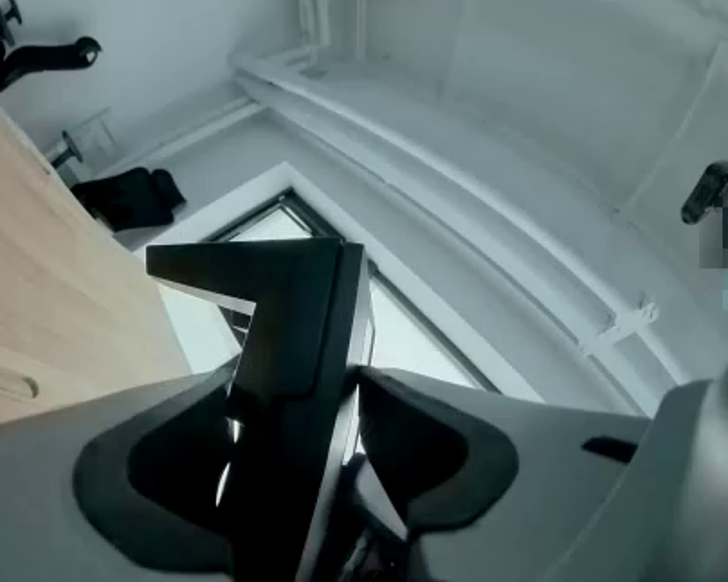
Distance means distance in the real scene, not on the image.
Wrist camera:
**Question:** How far apart, point to point, are the spot at pixel x=395, y=103 and the spot at pixel x=422, y=281? Tell me briefly.
**Answer:** 1.52 m

**Question:** If I'm looking through this camera, how far away is the spot at pixel x=204, y=314? Answer in a sentence.
**Answer:** I'd say 1.62 m.

**Question:** Work out how far the spot at pixel x=273, y=103 is from the camera's viewpoint. Tell me briefly.
**Answer:** About 1.69 m from the camera.

**Question:** Give the depth of the spot at pixel x=395, y=103 relative to the camera. Answer in a sentence.
**Answer:** I'd estimate 1.95 m.

